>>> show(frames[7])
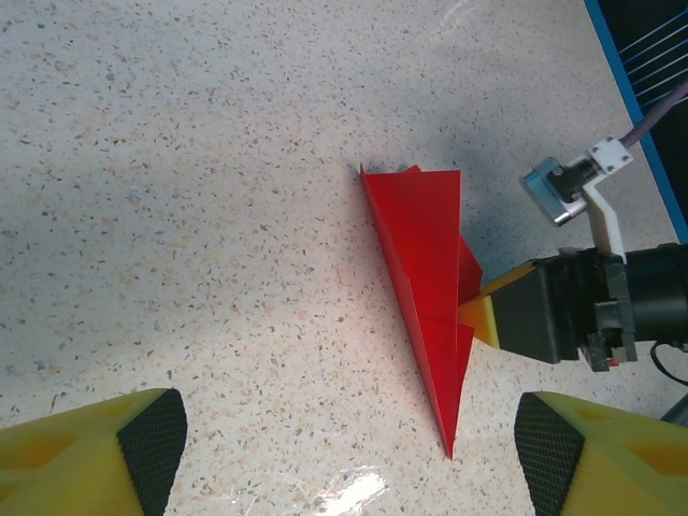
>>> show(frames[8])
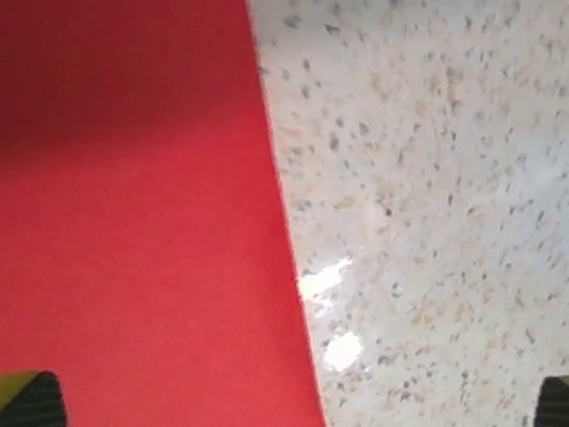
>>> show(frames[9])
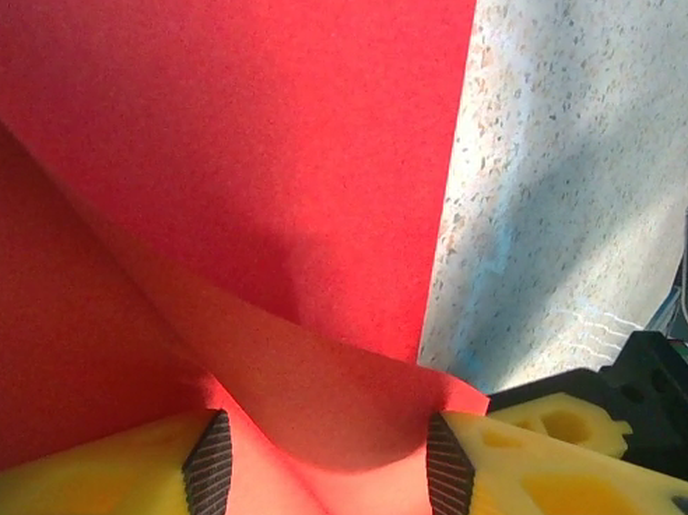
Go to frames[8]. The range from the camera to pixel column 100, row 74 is 15.9 centimetres.
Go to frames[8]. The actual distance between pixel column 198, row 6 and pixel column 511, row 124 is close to 10.5 centimetres.
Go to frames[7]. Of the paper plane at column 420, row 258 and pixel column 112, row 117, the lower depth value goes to pixel column 112, row 117.
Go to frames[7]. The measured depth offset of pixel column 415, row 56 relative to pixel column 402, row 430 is 10.4 centimetres.
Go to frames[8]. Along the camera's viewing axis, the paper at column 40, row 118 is 15.5 centimetres out.
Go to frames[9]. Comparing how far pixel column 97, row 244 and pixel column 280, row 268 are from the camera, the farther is pixel column 280, row 268.
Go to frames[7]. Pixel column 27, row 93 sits 20.8 centimetres from the camera.
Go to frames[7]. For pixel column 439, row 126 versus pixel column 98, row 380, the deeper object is pixel column 439, row 126.
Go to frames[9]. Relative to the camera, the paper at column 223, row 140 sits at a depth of 7.5 centimetres.
